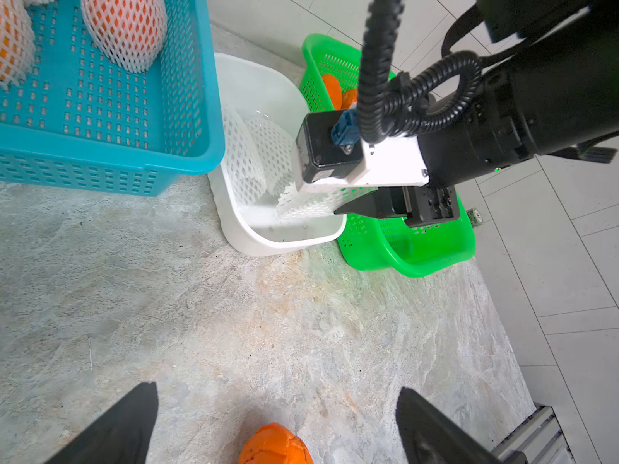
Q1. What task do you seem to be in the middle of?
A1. I seem to be handling orange, fruit-like items and white foam nets, sorting or packing them among baskets.

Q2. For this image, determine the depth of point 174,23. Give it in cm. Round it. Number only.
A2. 30

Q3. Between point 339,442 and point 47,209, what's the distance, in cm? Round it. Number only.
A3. 36

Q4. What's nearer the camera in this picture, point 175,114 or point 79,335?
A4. point 79,335

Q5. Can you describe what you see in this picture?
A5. A mottled grey surface holds blue, white and green baskets, with orange items, some in white foam nets, and a black robot arm reaching in from the upper right.

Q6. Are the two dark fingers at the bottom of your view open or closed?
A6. Open, with the fingers apart

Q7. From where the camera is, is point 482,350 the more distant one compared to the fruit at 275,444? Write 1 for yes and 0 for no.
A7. 1

